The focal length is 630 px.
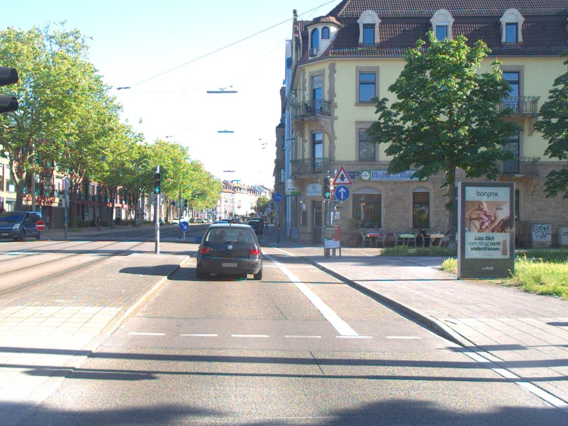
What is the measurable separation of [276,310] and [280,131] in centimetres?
6138

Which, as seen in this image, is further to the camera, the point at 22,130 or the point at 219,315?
the point at 22,130

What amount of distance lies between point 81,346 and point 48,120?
4659 cm

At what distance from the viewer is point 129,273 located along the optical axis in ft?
54.1

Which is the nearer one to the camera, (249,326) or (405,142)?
(249,326)

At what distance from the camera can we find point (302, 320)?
1000cm

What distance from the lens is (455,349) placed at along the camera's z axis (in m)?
7.88

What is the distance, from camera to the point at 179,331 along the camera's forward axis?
868 cm

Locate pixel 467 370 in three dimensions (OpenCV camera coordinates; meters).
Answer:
(1.96, 1.60, 6.85)

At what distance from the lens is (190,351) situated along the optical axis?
24.7 feet

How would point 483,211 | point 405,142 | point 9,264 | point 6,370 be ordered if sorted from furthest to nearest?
point 405,142, point 9,264, point 483,211, point 6,370

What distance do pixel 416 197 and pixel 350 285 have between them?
26.2 metres

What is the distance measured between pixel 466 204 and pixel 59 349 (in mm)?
11368

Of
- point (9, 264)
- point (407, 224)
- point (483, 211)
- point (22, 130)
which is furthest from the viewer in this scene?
point (22, 130)

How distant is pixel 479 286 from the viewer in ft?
47.8

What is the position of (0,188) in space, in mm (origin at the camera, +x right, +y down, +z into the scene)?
(-28340, -2321, 61837)

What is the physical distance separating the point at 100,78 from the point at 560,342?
5712cm

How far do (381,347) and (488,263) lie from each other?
29.2 ft

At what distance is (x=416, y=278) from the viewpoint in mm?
16419

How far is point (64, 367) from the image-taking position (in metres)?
6.42

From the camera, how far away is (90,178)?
77730 millimetres

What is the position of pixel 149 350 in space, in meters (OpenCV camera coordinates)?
(-1.59, 1.56, 7.38)

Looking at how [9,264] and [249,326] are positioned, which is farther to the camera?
[9,264]
